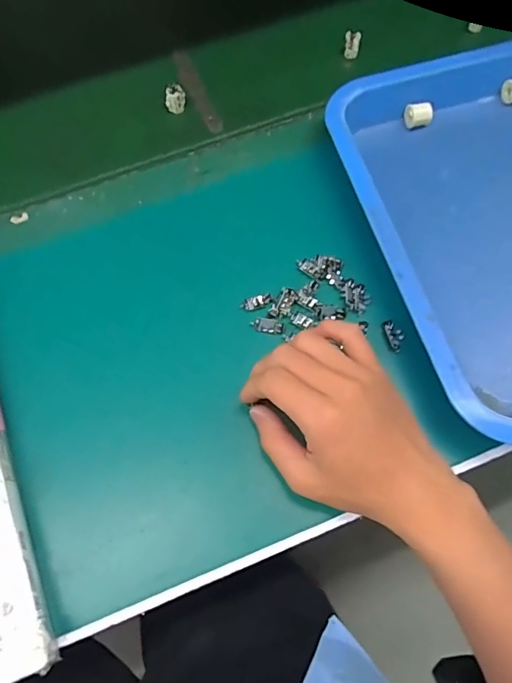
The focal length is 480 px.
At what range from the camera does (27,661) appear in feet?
0.941

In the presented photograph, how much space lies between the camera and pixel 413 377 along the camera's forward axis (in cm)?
36.9

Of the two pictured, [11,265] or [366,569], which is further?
[366,569]

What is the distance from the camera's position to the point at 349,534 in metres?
1.003

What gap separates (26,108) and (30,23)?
0.237m

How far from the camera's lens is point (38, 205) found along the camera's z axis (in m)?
0.449

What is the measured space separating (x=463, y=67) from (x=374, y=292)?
9.50 inches

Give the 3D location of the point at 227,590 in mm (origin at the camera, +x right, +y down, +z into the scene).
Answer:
(-30, 257, 498)

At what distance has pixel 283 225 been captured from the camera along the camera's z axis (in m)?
0.418

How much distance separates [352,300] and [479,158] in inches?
8.42

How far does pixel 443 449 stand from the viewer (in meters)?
0.363

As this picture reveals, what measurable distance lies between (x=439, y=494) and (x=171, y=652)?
1.102 ft

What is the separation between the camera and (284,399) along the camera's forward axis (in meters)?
0.297

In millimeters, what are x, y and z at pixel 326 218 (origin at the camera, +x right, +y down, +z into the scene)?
(61, -106, 415)

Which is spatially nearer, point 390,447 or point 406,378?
point 390,447

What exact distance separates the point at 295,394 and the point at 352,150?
0.233 metres

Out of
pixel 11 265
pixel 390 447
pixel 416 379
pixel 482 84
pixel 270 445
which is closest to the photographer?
pixel 390 447

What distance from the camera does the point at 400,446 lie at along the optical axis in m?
0.288

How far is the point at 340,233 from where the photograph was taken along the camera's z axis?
40.7 cm

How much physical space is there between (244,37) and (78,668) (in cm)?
68.2

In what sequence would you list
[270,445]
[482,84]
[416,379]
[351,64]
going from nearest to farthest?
[270,445] < [416,379] < [482,84] < [351,64]

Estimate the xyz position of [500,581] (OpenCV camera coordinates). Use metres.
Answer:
(0.140, 0.137, 0.276)

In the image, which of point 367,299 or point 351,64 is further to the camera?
point 351,64
